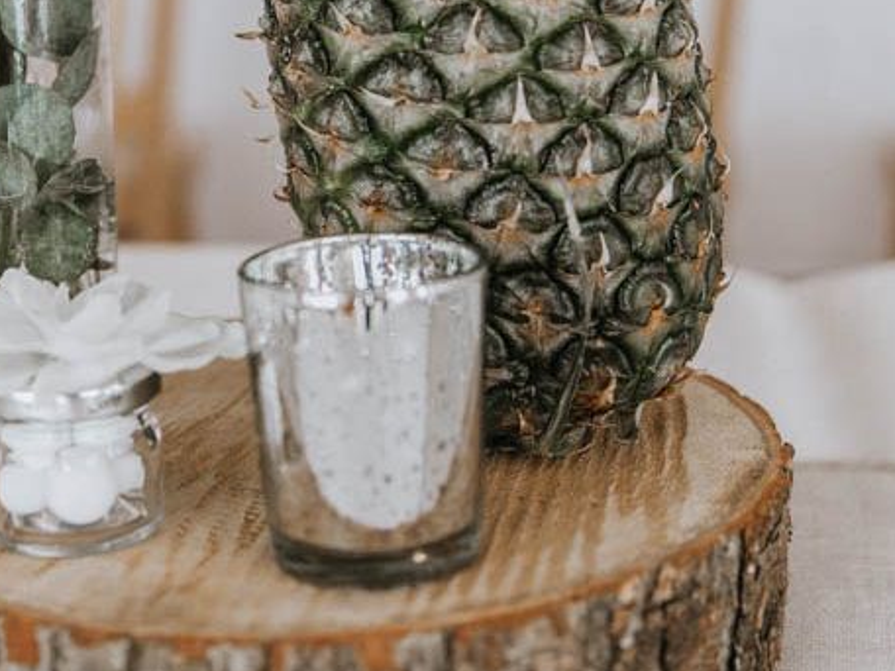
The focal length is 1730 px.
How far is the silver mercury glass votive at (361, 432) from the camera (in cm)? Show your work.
Opposite edges: (366, 235), (366, 588)
Physical size ≈ 9.8 cm
Size in pixels = 588 − 235 = 353 px
Distance from the camera = focal length × physical size ÷ size in pixels = 1730 × 9.8 ÷ 353 = 48.0 cm
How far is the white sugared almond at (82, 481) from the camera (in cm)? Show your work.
Opposite edges: (82, 447), (82, 526)
Physical size ≈ 2.4 cm
Size in pixels = 526 − 447 = 79 px
Distance from the camera = focal length × physical size ÷ size in pixels = 1730 × 2.4 ÷ 79 = 52.6 cm
